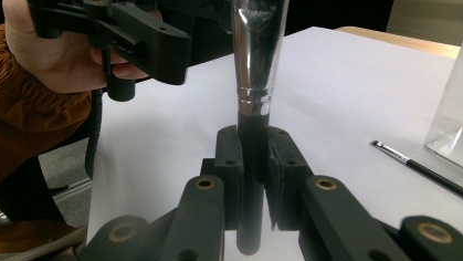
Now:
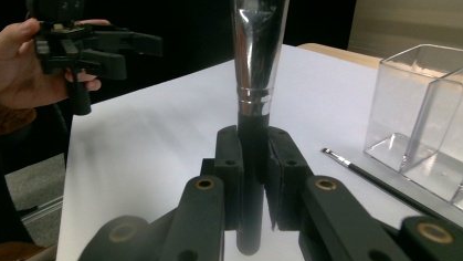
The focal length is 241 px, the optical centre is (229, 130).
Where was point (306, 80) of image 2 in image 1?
[348, 65]
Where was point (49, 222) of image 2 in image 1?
[78, 201]
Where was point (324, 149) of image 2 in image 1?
[375, 142]
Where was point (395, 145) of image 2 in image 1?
out of view
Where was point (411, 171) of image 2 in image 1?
out of view
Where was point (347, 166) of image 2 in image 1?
[405, 162]
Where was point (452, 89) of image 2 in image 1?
out of view
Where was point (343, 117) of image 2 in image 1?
[395, 107]
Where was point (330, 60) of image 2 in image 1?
[375, 44]
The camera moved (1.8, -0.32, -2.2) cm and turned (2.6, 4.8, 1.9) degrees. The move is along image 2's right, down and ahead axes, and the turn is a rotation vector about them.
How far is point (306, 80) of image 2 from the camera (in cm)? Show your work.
In image 1: (348, 65)
Lens distortion: small
Corrected for the turn = (348, 65) rotated by (-2.6, -4.8, -1.9) degrees = (321, 75)
Shift in x = 321 - 306 = 15 px
Pixels from centre = 321 - 229 = 92 px
Depth = (focal length · move right - pixels from centre · move ahead) / shift = (241 · 1.8 - 92 · (-2.2)) / 15 = (433.8 - (-202.4)) / 15 = 636.2 / 15 = 42.4 cm
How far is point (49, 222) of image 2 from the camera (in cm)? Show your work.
In image 1: (78, 201)
Lens distortion: small
Corrected for the turn = (78, 201) rotated by (-2.6, -4.8, -1.9) degrees = (48, 223)
Shift in x = 48 - 49 = -1 px, too small to triangulate
Depth ≈ 104.7 cm
